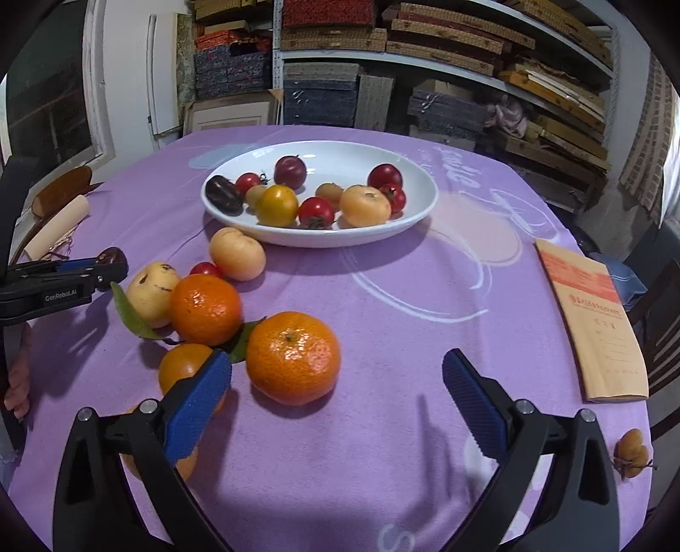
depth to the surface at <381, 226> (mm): 185
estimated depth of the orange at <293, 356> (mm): 109
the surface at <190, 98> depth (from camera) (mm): 1184
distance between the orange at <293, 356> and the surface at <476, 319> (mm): 142
